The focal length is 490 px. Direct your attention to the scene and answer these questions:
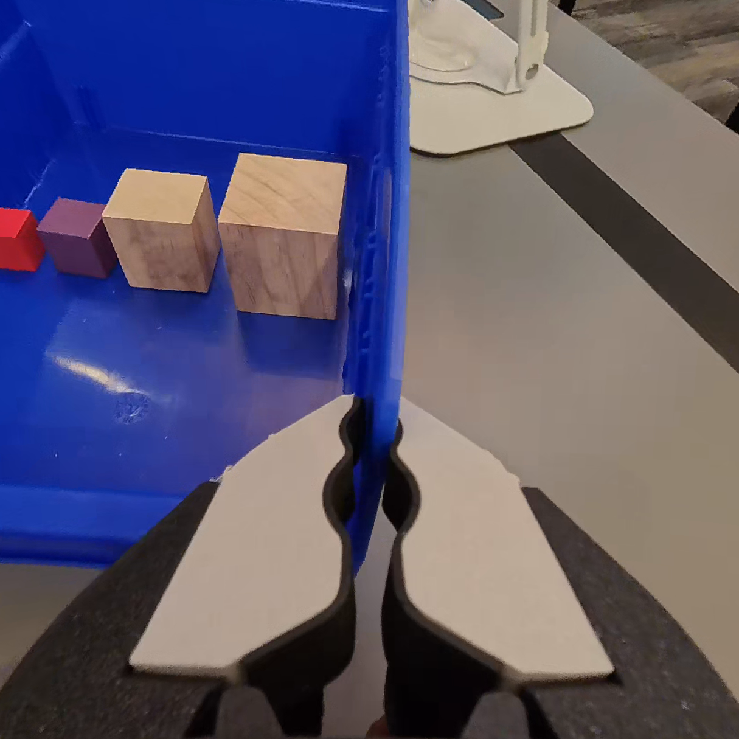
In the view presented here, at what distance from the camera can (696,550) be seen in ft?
0.637

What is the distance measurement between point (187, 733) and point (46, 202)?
1.013 feet

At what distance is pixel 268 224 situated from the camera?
215 mm

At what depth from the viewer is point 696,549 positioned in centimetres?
19.4

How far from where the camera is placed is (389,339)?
0.121 meters

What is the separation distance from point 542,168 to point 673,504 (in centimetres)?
24.7

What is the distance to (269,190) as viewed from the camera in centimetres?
23.0

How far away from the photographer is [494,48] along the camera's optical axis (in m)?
0.451

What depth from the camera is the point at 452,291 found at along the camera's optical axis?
279 mm

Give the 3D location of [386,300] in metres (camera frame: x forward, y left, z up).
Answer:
(0.129, -0.004, 0.016)

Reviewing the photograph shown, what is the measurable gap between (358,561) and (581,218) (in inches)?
10.96

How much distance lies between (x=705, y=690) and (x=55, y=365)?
24.8 cm

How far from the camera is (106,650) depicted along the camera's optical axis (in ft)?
0.196

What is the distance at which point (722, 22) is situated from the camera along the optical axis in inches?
102.25

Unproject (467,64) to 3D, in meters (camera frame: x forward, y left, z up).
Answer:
(0.416, -0.075, 0.227)

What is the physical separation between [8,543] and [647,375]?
27.3 cm

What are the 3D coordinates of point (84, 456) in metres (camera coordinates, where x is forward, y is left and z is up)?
(0.195, 0.116, -0.037)
